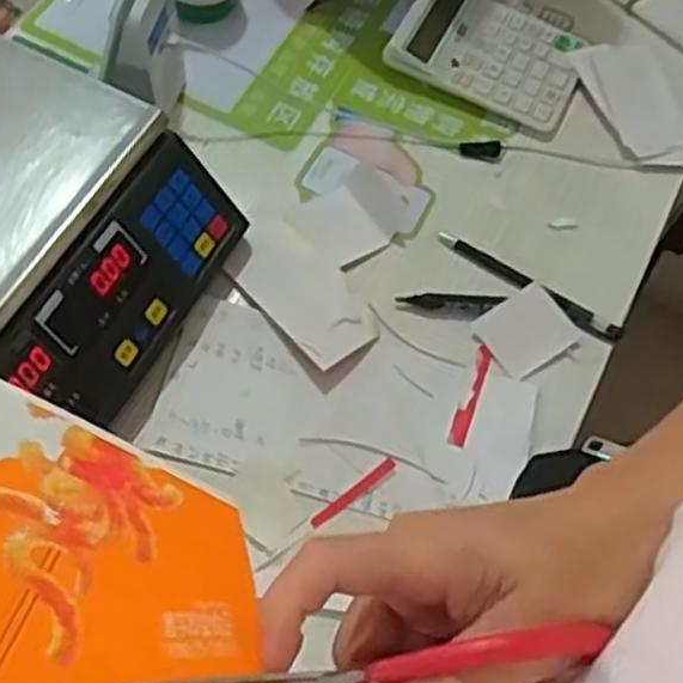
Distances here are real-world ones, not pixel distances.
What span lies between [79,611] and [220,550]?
0.181 ft

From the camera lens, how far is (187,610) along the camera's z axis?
0.28 metres

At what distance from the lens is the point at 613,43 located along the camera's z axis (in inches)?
33.26

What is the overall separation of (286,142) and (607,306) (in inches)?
11.50

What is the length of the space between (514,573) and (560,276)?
18.35 inches

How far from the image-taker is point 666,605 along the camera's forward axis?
26.7 centimetres

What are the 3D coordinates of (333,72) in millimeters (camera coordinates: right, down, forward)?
(-8, -244, 797)

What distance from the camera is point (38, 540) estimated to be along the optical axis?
264mm

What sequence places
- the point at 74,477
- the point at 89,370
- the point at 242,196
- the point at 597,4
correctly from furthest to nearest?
the point at 597,4 → the point at 242,196 → the point at 89,370 → the point at 74,477

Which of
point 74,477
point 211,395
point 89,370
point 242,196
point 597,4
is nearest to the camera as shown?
point 74,477

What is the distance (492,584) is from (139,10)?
513 mm

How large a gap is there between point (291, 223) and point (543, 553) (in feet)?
1.53

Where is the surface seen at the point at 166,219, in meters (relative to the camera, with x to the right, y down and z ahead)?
(-0.126, -0.088, 0.628)

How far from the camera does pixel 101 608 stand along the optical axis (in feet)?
0.86

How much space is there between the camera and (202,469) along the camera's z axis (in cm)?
62.1

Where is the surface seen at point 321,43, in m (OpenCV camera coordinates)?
(-0.020, -0.277, 0.816)

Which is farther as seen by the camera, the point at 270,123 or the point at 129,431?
the point at 270,123

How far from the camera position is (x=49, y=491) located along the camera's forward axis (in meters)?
0.28

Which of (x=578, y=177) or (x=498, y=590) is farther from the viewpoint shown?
(x=578, y=177)

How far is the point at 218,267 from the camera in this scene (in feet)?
2.26

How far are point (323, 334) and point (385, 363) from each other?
0.169 feet

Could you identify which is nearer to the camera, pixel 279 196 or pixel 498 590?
pixel 498 590

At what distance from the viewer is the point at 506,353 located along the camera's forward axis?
69.0 centimetres
